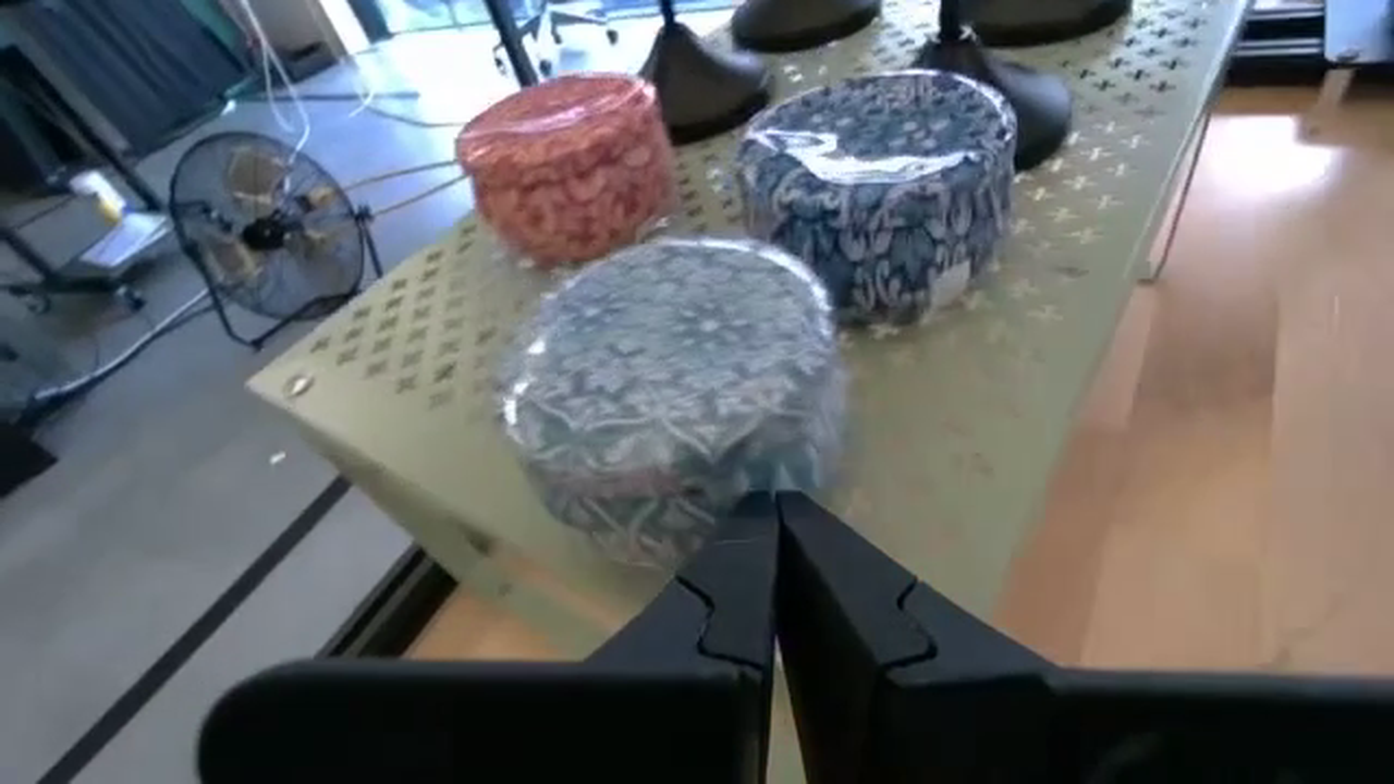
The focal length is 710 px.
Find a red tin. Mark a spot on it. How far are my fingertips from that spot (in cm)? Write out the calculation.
Where the fingertips would meet: pixel (769, 522), depth: about 11.0 cm
Red tin: pixel (571, 160), depth: about 18.9 cm
Forward = object depth - fingertip depth = 18.9 - 11.0 = 7.9 cm
Right of the fingertips: about -4.6 cm
Down from the fingertips: about -8.3 cm
Distance = sqrt(forward^2 + right^2 + down^2) = sqrt(7.9^2 + (-4.6)^2 + (-8.3)^2) = 12.3 cm
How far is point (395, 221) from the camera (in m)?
2.548
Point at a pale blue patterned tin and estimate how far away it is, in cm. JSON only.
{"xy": [678, 393], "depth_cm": 10.8}
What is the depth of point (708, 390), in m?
0.107
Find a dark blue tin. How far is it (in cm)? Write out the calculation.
Position in the image: (885, 186)
Edge pixels: (739, 196), (1011, 196)
Apparent span = 1011 - 739 = 272 px
Actual span: about 5.8 cm
Distance = focal length * actual span / apparent span = 710 * 5.8 / 272 = 15.1 cm
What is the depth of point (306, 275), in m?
2.100
